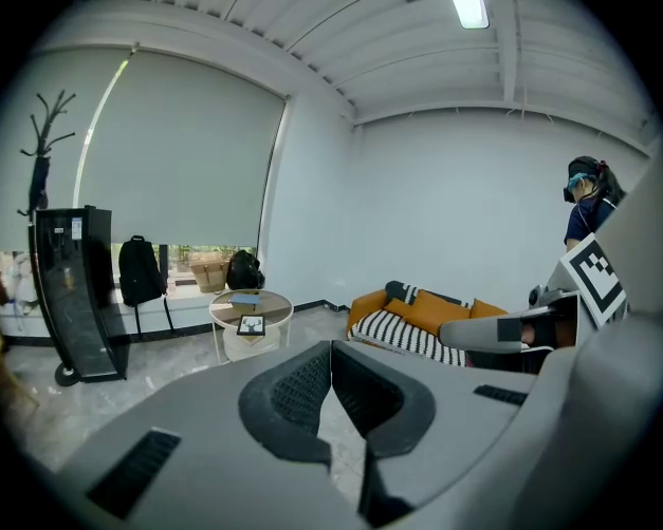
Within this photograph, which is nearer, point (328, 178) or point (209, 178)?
point (209, 178)

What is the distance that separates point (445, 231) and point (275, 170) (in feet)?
6.180

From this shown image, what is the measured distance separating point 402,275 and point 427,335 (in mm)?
747

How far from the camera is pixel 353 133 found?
2001 millimetres

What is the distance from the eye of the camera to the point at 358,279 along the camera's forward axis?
2.128 m

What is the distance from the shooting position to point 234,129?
115.3 cm

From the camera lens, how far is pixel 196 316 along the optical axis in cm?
117.3

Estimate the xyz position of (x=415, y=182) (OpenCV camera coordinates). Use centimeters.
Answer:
(95.9, -95.1, 160.3)

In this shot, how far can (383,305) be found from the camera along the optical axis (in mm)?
1694

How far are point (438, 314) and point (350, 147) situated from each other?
7.912 ft

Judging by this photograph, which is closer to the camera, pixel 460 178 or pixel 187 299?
pixel 187 299

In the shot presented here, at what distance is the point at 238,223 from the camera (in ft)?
4.886

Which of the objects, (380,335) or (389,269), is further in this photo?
(389,269)

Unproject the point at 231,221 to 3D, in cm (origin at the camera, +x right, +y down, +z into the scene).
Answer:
(-100.9, -44.2, 142.9)

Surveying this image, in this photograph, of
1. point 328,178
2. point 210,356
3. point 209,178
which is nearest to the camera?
point 210,356

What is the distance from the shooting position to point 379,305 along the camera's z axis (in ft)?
5.296

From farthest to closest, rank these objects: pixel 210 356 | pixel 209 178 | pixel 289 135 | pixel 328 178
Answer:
pixel 328 178 > pixel 289 135 > pixel 209 178 > pixel 210 356

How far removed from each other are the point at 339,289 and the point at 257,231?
4.437ft

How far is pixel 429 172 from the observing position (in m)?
1.486

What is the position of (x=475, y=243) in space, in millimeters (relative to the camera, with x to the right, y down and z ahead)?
(1419, -212, 1273)

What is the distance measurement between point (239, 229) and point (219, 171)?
614 mm

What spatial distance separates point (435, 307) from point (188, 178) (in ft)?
8.340

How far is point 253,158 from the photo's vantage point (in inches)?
55.09
